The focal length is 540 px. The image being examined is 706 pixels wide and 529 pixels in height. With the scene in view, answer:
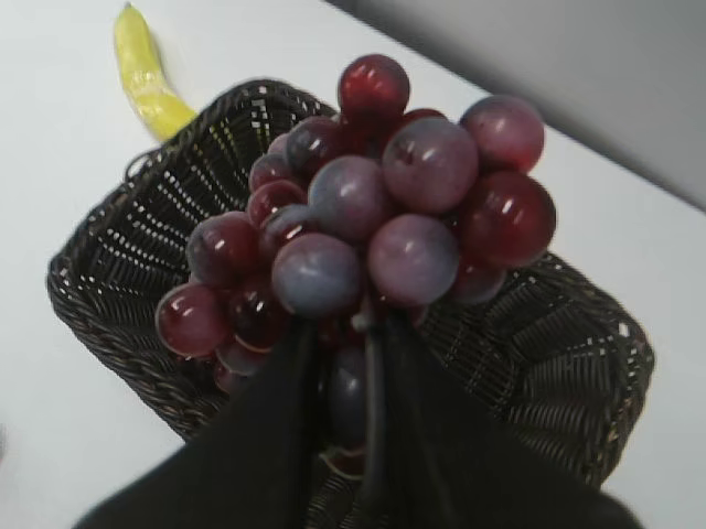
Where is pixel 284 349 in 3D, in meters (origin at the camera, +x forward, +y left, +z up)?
(0.099, 0.013, -0.019)

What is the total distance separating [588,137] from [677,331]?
0.750 ft

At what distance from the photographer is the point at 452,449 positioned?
7.0 centimetres

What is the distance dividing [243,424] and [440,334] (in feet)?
0.999

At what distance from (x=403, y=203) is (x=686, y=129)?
1.428ft

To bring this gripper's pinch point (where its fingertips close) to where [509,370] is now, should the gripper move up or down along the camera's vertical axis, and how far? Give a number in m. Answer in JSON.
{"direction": "down", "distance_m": 0.058}

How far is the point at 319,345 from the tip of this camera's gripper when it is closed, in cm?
1.5

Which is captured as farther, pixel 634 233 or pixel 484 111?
pixel 634 233

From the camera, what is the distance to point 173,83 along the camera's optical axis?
0.478 metres

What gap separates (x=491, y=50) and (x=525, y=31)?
0.148 feet

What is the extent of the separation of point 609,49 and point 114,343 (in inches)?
16.82

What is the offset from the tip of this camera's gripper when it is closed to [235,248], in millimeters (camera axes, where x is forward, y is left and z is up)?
(11, 28, 24)

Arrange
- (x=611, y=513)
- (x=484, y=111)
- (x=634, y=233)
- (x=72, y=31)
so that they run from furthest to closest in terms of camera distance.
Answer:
(x=72, y=31), (x=634, y=233), (x=484, y=111), (x=611, y=513)

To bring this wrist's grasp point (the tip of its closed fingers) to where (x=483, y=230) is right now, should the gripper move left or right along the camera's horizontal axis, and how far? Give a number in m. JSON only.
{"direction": "right", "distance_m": 0.028}

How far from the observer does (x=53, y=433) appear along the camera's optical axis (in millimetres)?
369

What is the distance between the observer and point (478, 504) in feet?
0.189

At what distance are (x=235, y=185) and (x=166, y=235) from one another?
0.059 meters

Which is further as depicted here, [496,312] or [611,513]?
[496,312]

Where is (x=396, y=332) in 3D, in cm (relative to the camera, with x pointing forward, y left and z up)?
(10.5, -0.8, -1.7)

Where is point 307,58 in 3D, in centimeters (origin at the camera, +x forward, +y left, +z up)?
(48.4, 4.3, 16.6)

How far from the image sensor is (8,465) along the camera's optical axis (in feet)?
1.186

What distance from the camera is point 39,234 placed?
1.401ft

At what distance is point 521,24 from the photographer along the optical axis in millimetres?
482

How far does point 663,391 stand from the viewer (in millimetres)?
354

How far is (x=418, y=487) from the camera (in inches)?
2.61

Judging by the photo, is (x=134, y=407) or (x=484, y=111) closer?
(x=484, y=111)

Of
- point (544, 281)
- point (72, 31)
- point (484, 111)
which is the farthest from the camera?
point (72, 31)
